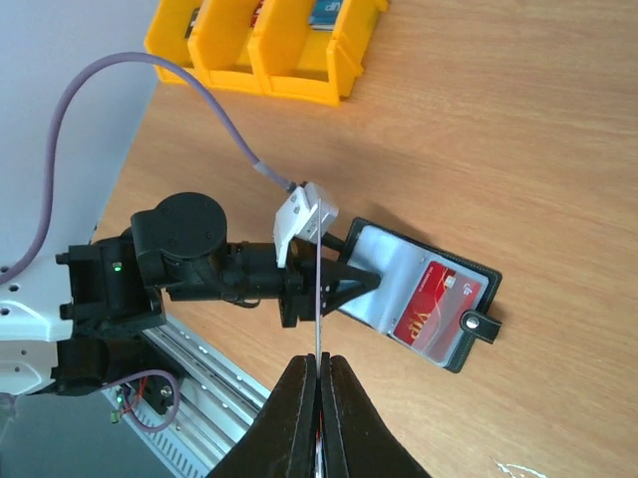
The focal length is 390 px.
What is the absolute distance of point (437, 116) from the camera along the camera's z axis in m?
0.430

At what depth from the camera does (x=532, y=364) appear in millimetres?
342

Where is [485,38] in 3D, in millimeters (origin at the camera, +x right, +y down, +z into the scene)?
(183, -214, 419)

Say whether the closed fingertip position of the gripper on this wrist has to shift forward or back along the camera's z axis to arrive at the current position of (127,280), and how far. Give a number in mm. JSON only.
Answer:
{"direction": "forward", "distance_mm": 225}

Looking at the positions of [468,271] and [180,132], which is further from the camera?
[180,132]

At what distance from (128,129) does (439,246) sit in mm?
654

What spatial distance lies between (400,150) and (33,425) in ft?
2.566

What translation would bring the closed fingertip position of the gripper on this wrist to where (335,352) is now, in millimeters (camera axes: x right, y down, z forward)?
(21, 96, 342)

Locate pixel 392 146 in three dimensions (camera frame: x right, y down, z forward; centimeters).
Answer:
(8.7, -10.2, 45.0)

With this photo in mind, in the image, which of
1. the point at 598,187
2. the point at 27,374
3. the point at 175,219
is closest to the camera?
the point at 175,219

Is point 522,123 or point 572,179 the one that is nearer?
point 572,179

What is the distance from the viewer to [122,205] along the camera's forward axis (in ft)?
2.269

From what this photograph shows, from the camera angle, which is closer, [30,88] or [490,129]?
[490,129]

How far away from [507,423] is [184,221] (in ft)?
1.072

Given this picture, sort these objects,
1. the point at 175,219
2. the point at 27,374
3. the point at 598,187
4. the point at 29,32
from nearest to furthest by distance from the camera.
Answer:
the point at 175,219 → the point at 598,187 → the point at 27,374 → the point at 29,32

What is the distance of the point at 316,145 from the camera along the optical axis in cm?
50.4

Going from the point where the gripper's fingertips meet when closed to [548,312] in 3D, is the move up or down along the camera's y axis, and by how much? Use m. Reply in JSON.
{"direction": "down", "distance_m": 0.034}

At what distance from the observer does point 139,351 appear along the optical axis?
0.559 meters

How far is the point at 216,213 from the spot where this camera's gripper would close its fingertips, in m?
0.239

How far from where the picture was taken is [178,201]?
12.26 inches

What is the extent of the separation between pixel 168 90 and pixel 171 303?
0.375 meters

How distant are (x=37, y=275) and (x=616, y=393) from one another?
1.554ft

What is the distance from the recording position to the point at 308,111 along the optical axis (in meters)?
0.521

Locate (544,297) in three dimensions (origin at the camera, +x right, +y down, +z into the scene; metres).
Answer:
(0.204, 0.055, 0.347)

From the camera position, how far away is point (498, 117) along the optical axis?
39.7 centimetres

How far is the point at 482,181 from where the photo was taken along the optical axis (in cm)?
39.3

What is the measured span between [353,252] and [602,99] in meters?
0.275
